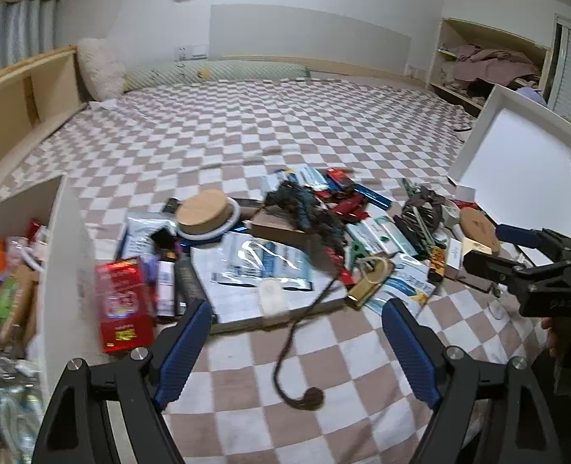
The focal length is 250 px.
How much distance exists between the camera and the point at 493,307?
0.750 feet

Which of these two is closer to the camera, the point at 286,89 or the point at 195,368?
the point at 195,368

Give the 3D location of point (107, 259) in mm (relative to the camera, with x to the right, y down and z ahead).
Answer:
(-227, 34, 260)

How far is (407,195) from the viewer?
16.05 inches

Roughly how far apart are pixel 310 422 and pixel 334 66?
1484 mm

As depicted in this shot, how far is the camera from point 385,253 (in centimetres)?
29.6

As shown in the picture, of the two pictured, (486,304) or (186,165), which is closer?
(486,304)

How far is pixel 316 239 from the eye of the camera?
28.6 centimetres

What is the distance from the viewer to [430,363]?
6.1 centimetres

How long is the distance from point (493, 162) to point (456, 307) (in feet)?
1.248

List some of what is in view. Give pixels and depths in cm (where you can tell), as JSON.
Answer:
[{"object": "wooden lid", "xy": [203, 209], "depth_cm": 28.2}, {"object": "dark cord", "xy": [276, 368]}, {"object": "red box", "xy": [122, 303], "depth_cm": 18.6}, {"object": "white container", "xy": [65, 264]}]

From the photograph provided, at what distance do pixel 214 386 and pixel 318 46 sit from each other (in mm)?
1445

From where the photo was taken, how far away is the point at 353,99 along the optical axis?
0.865 metres

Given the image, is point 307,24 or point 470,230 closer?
point 470,230

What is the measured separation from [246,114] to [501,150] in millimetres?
650

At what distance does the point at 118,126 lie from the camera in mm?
569

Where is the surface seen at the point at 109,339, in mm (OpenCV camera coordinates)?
(-155, 93, 165)

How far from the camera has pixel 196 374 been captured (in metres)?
0.179
